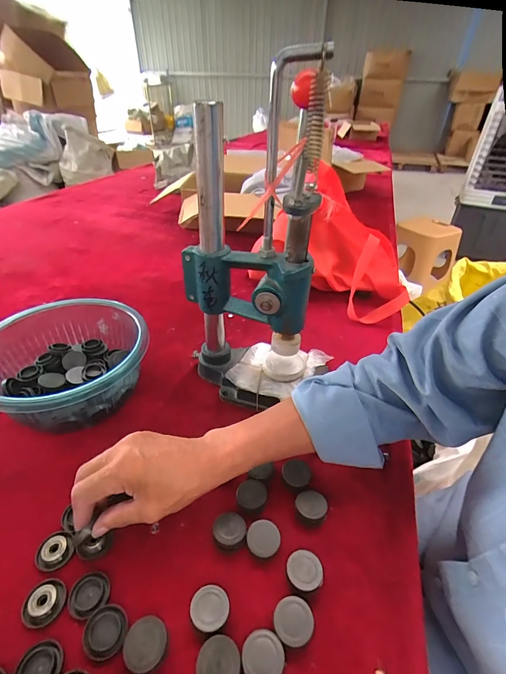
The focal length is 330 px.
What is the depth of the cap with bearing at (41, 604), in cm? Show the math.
Opposite edges: (61, 581), (26, 627)
Physical size ≈ 4.9 cm
Size in pixels = √((61 − 26)² + (627 − 581)²) = 58 px
Distance from the camera = focal length × physical size / size in pixels = 330 × 4.9 / 58 = 27.9 cm
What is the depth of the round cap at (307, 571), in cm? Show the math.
Opposite edges: (305, 549), (305, 593)
Physical size ≈ 4.1 cm
Size in pixels = 593 − 549 = 44 px
Distance from the camera = focal length × physical size / size in pixels = 330 × 4.1 / 44 = 30.7 cm
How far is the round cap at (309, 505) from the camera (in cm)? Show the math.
Opposite edges: (294, 505), (328, 505)
Physical size ≈ 3.5 cm
Size in pixels = 328 − 294 = 34 px
Distance from the camera = focal length × physical size / size in pixels = 330 × 3.5 / 34 = 34.0 cm
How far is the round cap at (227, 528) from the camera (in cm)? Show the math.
Opposite edges: (229, 511), (229, 549)
Physical size ≈ 3.8 cm
Size in pixels = 549 − 511 = 38 px
Distance from the camera = focal length × physical size / size in pixels = 330 × 3.8 / 38 = 33.0 cm
